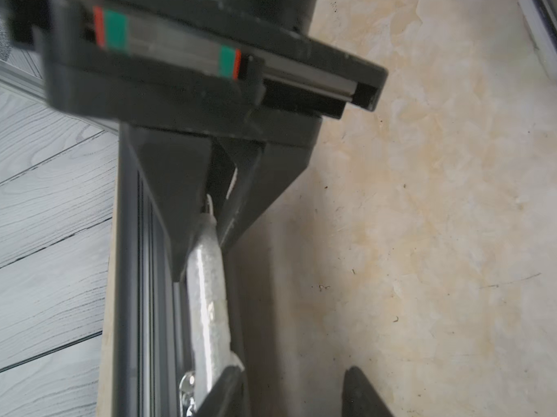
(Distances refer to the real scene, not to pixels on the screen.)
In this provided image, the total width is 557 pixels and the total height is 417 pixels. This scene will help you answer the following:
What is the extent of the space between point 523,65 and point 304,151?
22.4 cm

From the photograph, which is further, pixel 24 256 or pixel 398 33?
pixel 24 256

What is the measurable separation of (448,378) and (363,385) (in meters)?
0.158

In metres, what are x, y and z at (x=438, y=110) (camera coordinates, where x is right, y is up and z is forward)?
(0.137, 0.078, 0.234)

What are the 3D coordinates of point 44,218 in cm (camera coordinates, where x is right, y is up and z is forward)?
(-44.0, -2.0, 52.0)

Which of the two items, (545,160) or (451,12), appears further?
(451,12)

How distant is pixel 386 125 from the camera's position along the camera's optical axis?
10.16 inches

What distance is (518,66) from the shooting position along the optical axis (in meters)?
0.208

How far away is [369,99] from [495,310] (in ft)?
0.574

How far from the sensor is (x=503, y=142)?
0.663ft

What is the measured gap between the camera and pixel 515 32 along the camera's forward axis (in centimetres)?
21.5

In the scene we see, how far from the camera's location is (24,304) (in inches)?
18.24

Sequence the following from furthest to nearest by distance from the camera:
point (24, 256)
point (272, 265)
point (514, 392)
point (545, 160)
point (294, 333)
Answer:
point (24, 256) > point (272, 265) > point (294, 333) > point (545, 160) > point (514, 392)

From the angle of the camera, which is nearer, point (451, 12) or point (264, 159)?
point (264, 159)

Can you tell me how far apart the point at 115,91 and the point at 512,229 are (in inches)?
9.37

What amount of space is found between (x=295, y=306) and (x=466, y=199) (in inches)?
6.79

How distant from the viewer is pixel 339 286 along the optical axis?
24.8 cm

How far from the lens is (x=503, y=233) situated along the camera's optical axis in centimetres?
18.9

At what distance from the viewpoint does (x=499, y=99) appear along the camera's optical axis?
0.691 feet

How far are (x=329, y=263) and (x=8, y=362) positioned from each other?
1.764ft

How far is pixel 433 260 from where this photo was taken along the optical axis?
0.689ft

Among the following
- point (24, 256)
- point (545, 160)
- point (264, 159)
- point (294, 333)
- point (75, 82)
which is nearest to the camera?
point (75, 82)

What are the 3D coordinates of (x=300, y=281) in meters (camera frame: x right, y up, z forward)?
(0.022, -0.070, 0.274)
